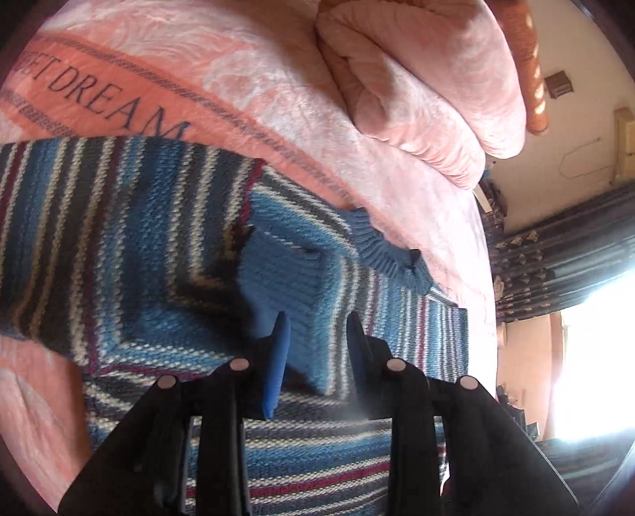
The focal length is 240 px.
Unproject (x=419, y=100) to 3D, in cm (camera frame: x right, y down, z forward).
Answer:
(16.8, -26.8, 31.5)

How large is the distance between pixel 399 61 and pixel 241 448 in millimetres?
486

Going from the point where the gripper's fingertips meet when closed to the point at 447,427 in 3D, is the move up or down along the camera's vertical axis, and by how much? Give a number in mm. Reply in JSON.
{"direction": "down", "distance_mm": 18}

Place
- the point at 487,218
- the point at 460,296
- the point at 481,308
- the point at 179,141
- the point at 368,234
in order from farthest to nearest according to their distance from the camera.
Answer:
the point at 487,218
the point at 481,308
the point at 460,296
the point at 368,234
the point at 179,141

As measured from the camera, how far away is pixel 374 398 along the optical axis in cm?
7.1

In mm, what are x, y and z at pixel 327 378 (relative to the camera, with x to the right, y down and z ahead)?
(8, 99, 190)

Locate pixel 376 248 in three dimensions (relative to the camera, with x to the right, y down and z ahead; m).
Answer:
(0.068, -0.015, 0.283)

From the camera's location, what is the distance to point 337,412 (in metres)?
0.19

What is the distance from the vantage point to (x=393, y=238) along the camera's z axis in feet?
1.11

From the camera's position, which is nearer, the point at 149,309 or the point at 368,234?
the point at 149,309

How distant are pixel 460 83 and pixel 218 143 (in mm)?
375

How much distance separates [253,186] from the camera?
0.19 metres

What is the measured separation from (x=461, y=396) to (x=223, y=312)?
0.474 feet

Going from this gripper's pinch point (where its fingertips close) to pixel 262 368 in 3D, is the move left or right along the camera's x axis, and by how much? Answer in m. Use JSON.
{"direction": "left", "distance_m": 0.020}

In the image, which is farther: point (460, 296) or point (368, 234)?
point (460, 296)

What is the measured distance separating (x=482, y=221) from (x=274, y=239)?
7.955ft

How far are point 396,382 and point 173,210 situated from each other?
16.2 cm

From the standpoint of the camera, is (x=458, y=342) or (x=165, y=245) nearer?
(x=165, y=245)

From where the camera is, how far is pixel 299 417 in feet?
0.55

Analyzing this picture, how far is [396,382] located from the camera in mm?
72

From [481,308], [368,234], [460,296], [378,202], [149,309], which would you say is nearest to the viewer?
[149,309]

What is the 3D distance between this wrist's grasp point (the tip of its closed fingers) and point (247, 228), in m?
0.09

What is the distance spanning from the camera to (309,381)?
0.18 m

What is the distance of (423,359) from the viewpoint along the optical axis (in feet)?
0.95

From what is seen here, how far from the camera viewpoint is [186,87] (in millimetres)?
177

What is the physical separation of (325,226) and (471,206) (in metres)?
0.81

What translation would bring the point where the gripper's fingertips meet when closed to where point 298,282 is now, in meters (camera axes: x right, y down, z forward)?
(-0.016, -0.018, 0.063)
